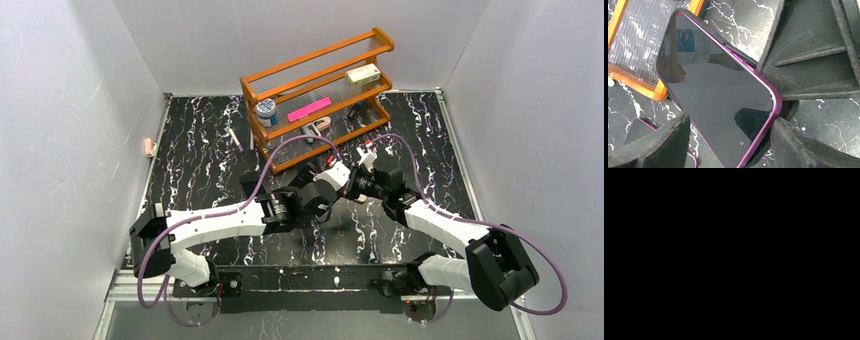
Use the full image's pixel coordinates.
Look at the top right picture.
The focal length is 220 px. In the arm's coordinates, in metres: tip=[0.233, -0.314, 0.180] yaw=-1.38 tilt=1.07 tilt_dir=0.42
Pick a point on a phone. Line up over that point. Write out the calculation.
Phone: at (717, 96)
Going straight down, the gripper lands at: (730, 118)
Gap right in the picture ≈ -0.011 m
Gap up in the picture ≈ 0.016 m
Picture right, in the arm's axes = (cos(yaw), sin(yaw)) = (cos(-1.38), sin(-1.38)) = (0.190, -0.982)
Picture up, in the arm's axes = (-sin(yaw), cos(yaw)) = (0.982, 0.190)
Move = gap right · picture right + gap up · picture up = -0.011 · (0.190, -0.982) + 0.016 · (0.982, 0.190) = (0.014, 0.014) m
Target = tip + move = (0.233, -0.314) + (0.014, 0.014) = (0.247, -0.300) m
Length of the move = √(0.014² + 0.014²) = 0.01980 m
Lined up already (within 0.02 m)? 0.01980 < 0.02, so yes
